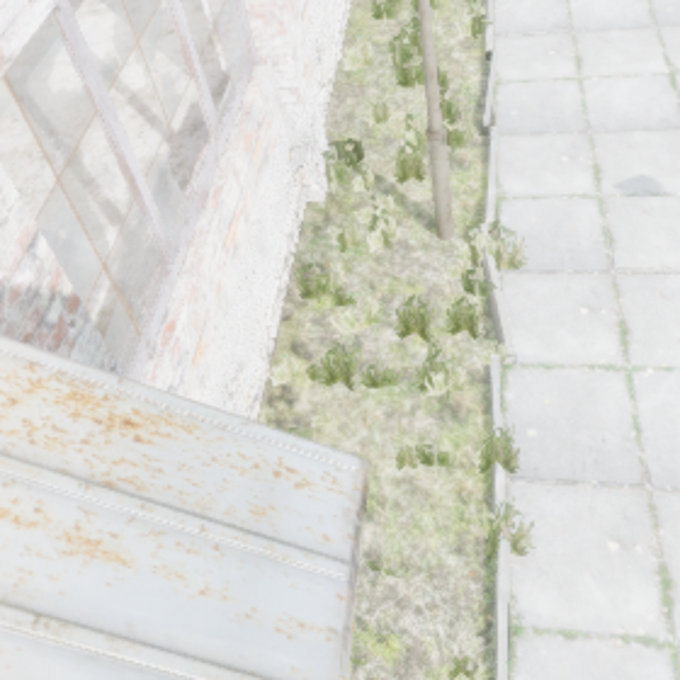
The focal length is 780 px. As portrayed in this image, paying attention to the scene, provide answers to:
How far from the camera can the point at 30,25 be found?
3.21 meters

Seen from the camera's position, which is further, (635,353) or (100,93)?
(635,353)

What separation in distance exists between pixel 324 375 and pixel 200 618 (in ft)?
15.9

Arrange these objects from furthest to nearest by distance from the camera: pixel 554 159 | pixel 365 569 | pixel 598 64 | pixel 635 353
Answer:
1. pixel 598 64
2. pixel 554 159
3. pixel 635 353
4. pixel 365 569

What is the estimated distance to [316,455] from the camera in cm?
221

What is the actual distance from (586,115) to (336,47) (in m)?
3.32

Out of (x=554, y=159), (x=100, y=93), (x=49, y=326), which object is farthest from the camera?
(x=554, y=159)

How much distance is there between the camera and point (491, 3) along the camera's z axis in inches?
386

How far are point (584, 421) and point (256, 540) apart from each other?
4.80 metres

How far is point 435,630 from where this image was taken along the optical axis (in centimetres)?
569

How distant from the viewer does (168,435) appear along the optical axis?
2067 mm

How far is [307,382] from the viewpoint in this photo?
22.8 ft

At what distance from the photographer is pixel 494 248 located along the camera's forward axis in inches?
283

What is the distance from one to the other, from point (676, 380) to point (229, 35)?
4.75 metres

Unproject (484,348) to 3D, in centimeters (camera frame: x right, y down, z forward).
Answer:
(123, 0, 687)

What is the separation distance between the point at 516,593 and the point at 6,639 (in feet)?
14.9

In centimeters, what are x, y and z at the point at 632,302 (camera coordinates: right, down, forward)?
(253, -39, 691)

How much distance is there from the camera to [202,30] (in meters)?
8.51

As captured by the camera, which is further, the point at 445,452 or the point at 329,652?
the point at 445,452

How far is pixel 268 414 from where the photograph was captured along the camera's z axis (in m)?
6.82

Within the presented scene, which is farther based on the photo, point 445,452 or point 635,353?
point 635,353

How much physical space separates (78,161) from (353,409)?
11.7 feet

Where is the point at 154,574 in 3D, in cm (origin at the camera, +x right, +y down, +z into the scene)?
(-42, 50, 190)
